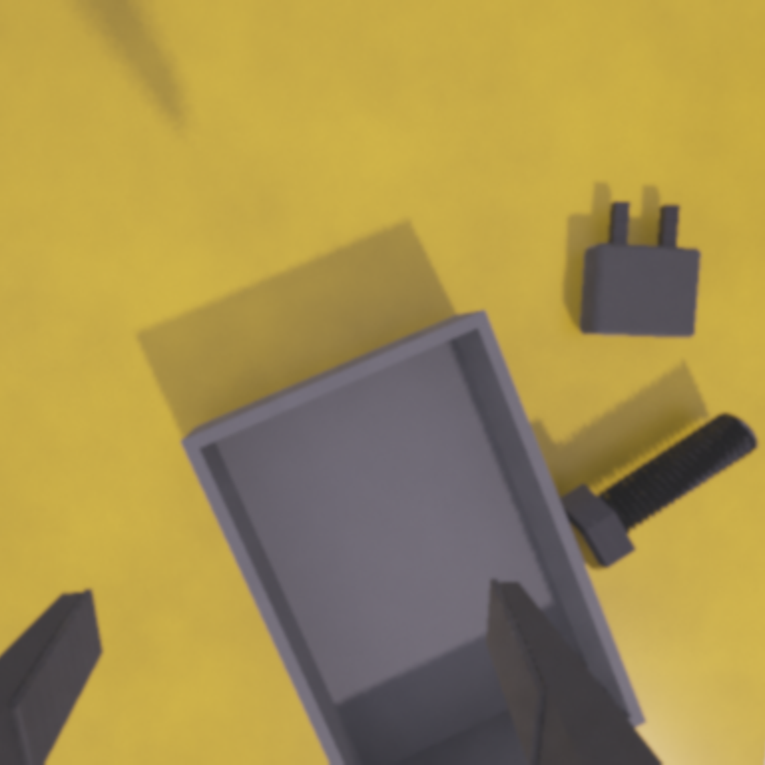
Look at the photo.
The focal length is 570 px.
Operator: For the next grasp on the tray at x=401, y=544, shift left or shift right?
Robot: Right.
Operator: What's the distance from the claw tips to the bolt? No need to be exact. Spell it out.
Robot: Eighteen centimetres.
Operator: The plug — how much sideways and how much up or down to line up? No need to be exact. Spell it out.
Robot: Right thirteen centimetres, up five centimetres.
